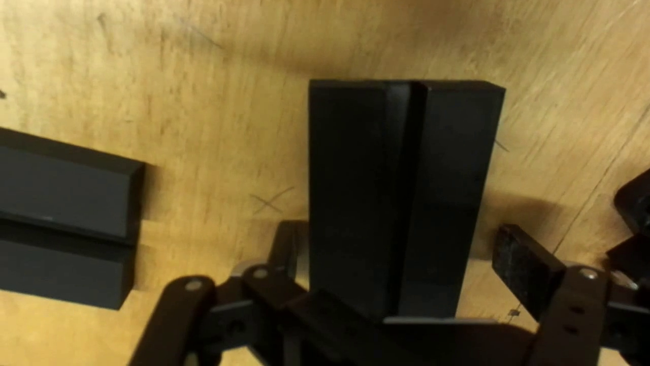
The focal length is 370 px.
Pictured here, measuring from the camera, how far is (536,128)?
5.57 inches

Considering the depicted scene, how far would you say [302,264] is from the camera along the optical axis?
6.49 inches

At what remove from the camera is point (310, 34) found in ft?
0.405

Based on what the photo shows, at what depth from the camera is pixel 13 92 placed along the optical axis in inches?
5.03

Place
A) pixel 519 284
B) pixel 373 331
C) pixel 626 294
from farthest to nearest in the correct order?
pixel 519 284
pixel 626 294
pixel 373 331

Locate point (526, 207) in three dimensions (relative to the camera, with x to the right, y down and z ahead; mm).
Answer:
(84, 9, 157)

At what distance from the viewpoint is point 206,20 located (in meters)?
0.120

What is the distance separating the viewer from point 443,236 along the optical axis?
0.143m

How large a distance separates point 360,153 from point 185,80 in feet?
0.214

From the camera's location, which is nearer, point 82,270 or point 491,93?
point 491,93

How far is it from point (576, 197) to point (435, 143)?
7.6 cm

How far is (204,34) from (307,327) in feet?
0.316

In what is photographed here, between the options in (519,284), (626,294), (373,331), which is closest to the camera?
(373,331)

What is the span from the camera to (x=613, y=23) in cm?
12.6

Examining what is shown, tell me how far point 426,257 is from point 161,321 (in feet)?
0.322

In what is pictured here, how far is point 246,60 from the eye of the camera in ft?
0.414

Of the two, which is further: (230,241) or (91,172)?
(230,241)

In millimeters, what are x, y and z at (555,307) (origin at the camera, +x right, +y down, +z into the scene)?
(56, 30, 91)

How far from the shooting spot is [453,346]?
0.281ft

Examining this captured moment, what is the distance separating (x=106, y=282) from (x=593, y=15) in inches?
7.95

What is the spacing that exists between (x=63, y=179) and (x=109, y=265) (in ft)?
0.122

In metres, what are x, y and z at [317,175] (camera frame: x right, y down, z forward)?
(-0.003, -0.004, 0.134)

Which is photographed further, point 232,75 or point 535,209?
point 535,209
